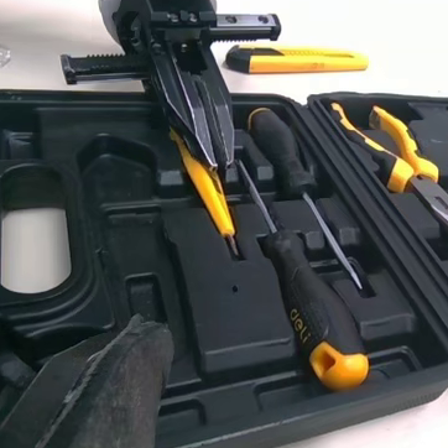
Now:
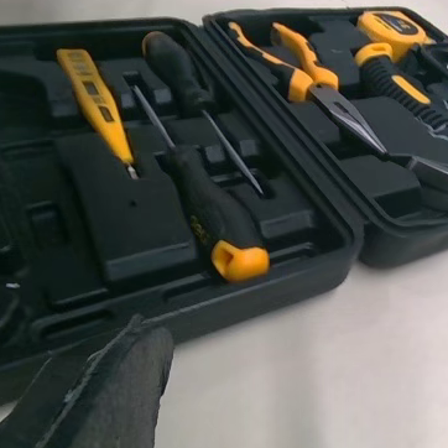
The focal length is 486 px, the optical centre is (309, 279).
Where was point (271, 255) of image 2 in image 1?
[369, 358]
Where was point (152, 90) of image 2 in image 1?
[256, 167]
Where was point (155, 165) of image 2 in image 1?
[257, 247]
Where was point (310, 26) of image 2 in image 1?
[409, 113]
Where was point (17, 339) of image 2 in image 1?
hidden
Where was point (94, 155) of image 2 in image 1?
[198, 230]
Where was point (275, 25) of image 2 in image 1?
[375, 109]
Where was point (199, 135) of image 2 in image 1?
[301, 219]
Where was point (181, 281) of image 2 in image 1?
[276, 379]
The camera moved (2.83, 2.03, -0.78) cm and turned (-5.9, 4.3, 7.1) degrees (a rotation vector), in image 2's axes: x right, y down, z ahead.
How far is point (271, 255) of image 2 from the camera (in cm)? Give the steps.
In image 1: (369, 358)
Lens distortion: small
With the camera's turn undone = (369, 358) rotated by (5.9, -4.3, -7.1) degrees = (338, 301)
Parallax in x = 338 − 271 = 67 px
Pixels from centre = 338 − 309 = 29 px
Depth = (focal length × move right − pixels from centre × move ahead) ÷ parallax = (486 × 2.83 − 29 × (-0.78)) ÷ 67 = (1375.38 − (-22.62)) ÷ 67 = 1398 ÷ 67 = 20.9 cm
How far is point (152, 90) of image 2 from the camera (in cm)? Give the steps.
In image 1: (256, 167)
Lens distortion: small
With the camera's turn undone = (256, 167) rotated by (5.9, -4.3, -7.1) degrees = (199, 121)
Parallax in x = 199 − 152 = 47 px
Pixels from centre = 199 − 309 = -110 px
Depth = (focal length × move right − pixels from centre × move ahead) ÷ parallax = (486 × 2.83 − (-110) × (-0.78)) ÷ 47 = (1375.38 − 85.8) ÷ 47 = 1289.58 ÷ 47 = 27.4 cm
